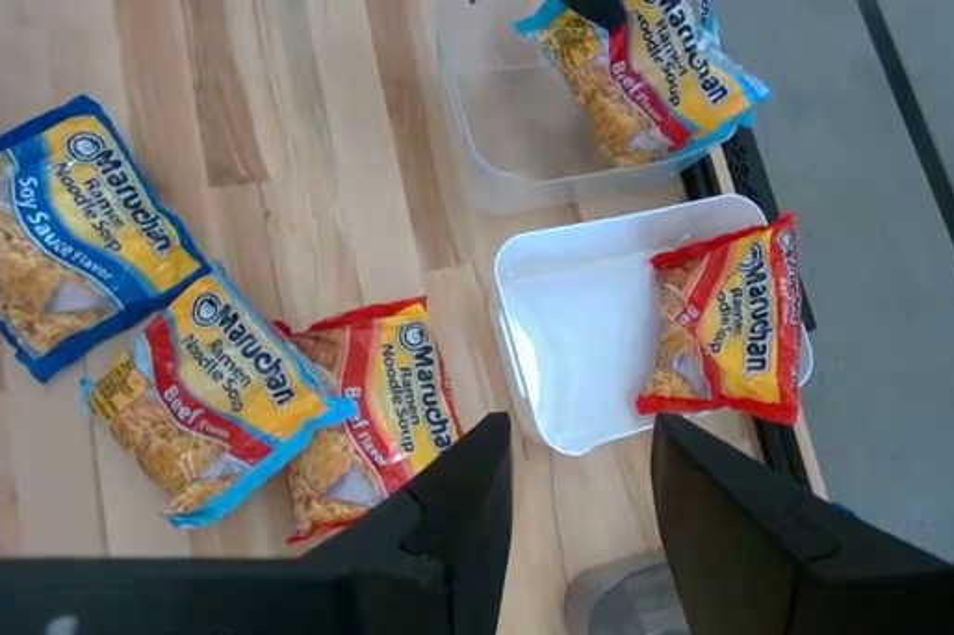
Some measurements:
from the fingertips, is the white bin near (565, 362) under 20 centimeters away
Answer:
no
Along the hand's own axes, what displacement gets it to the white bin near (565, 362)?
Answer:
right by 1.7 centimeters, down by 11.6 centimeters, forward by 30.8 centimeters
